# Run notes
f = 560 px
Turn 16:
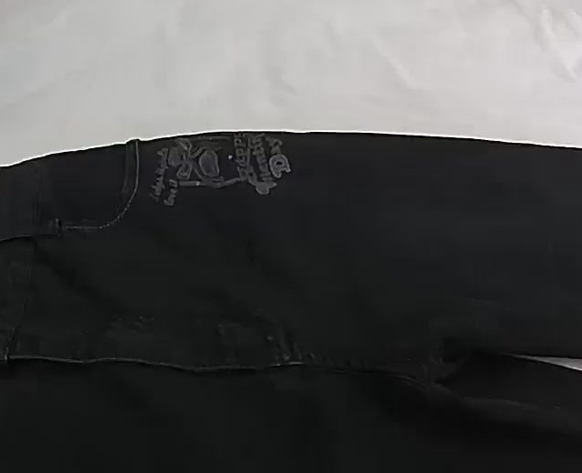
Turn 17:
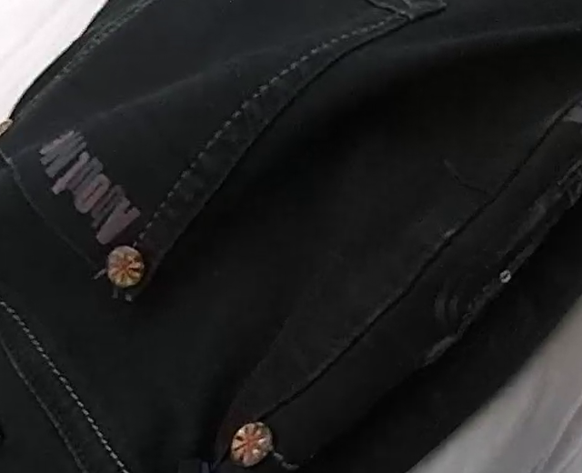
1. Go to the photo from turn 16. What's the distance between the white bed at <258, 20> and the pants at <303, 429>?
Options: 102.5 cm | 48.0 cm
48.0 cm
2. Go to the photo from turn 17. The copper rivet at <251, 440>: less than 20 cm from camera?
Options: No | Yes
Yes
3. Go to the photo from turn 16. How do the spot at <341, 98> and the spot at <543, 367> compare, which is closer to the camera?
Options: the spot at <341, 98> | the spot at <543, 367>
the spot at <543, 367>
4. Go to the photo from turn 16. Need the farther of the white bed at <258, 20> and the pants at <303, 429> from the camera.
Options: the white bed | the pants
the white bed
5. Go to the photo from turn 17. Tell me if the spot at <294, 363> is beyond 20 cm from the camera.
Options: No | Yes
No
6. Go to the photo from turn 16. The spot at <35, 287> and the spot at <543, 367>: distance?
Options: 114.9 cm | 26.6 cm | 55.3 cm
26.6 cm
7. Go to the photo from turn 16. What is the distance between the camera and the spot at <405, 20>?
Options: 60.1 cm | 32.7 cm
60.1 cm
